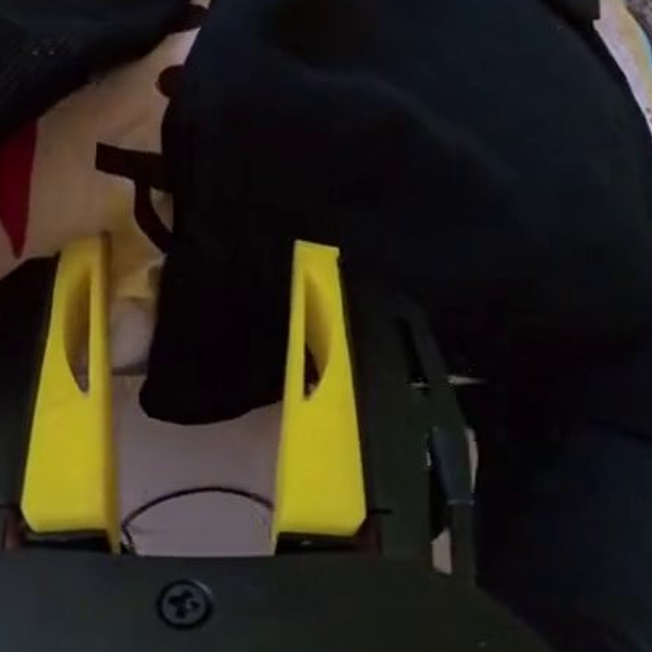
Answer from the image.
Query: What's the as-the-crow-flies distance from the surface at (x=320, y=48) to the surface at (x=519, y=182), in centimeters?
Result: 13.4
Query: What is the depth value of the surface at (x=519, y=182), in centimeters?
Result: 24.3
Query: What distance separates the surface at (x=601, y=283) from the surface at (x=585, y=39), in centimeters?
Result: 21.4
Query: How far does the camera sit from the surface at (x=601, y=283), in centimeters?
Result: 28.8
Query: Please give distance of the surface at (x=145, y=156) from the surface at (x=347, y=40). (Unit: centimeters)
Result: 12.3
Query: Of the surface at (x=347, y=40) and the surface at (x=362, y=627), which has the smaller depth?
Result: surface at (x=362, y=627)
